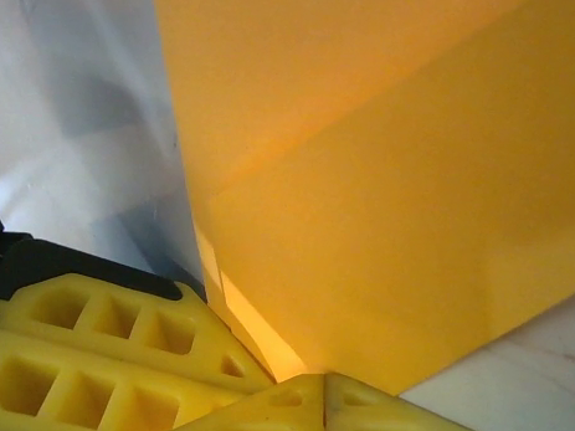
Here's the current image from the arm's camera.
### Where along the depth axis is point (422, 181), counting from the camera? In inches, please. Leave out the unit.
2.3

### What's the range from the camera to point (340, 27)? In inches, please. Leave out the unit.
2.4

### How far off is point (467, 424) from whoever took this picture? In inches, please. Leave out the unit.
2.7

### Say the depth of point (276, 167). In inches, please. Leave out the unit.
3.2

